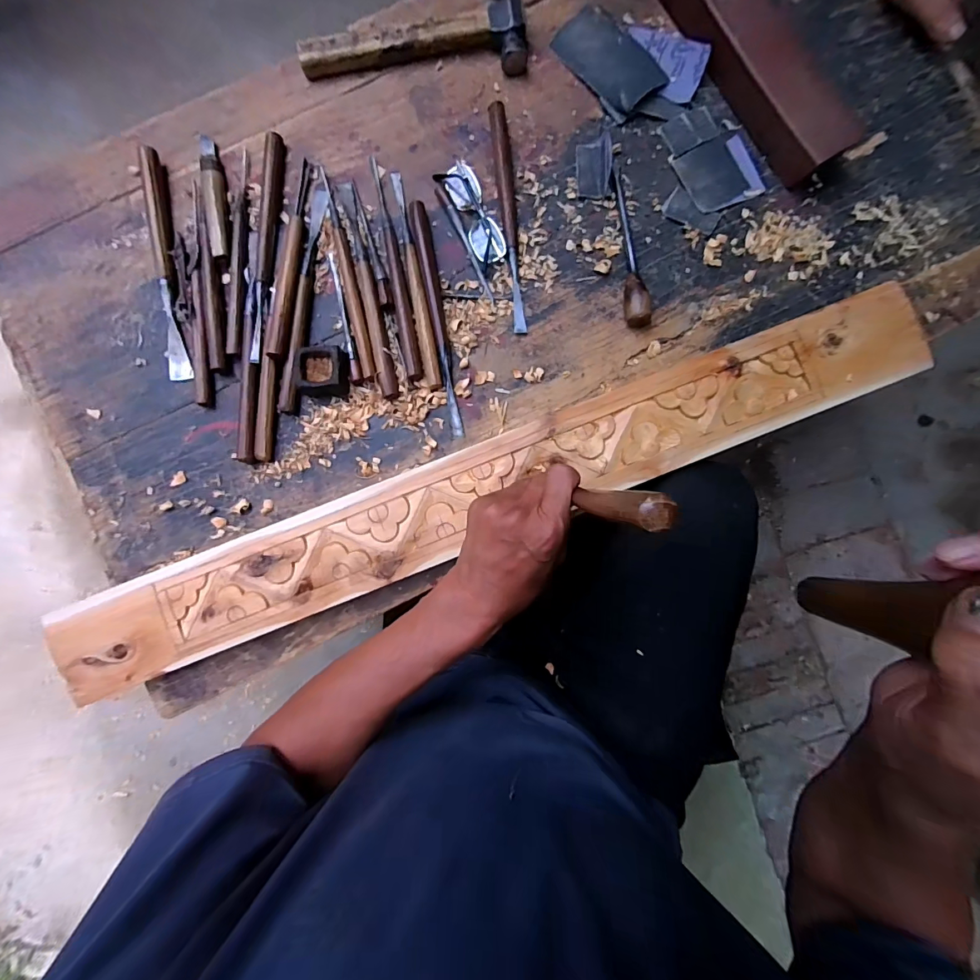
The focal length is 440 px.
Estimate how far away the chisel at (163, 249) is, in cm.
47.7
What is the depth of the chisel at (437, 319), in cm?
47.4
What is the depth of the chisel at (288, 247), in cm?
47.3
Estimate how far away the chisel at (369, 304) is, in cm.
47.1
